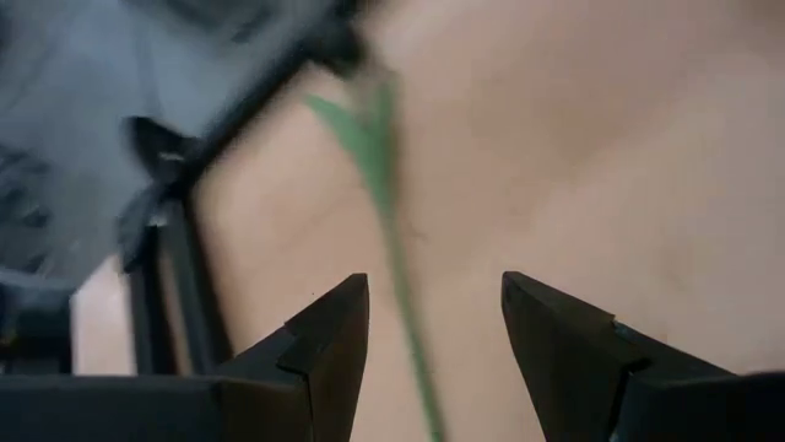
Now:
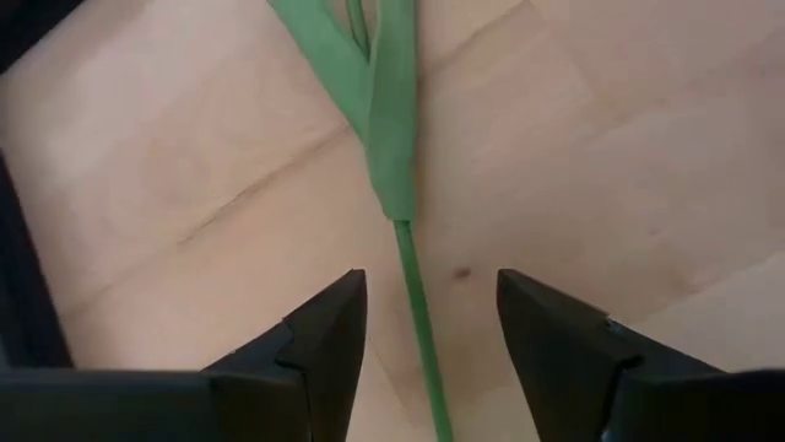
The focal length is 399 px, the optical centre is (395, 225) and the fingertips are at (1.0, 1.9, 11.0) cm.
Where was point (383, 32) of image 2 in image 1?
[372, 118]
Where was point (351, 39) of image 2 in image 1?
[362, 129]
